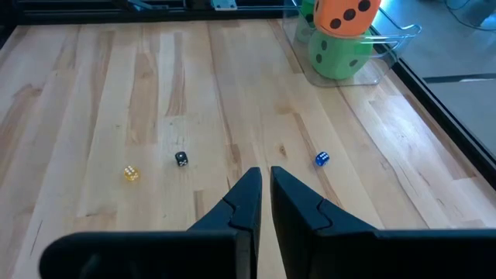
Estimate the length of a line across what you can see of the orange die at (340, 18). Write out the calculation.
True size: about 8.4 cm
Opposite edges: (315, 18), (373, 18)
Size in pixels = 373 - 315 = 58 px
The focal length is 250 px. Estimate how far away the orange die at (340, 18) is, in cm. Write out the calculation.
Distance = focal length * true size / size in pixels = 250 * 8.4 / 58 = 36.2 cm
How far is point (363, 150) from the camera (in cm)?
36.9
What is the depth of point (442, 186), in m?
0.342
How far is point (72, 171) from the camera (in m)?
0.313
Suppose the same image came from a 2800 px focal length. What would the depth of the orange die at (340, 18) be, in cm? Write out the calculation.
Distance = focal length * true size / size in pixels = 2800 * 8.4 / 58 = 405.5 cm
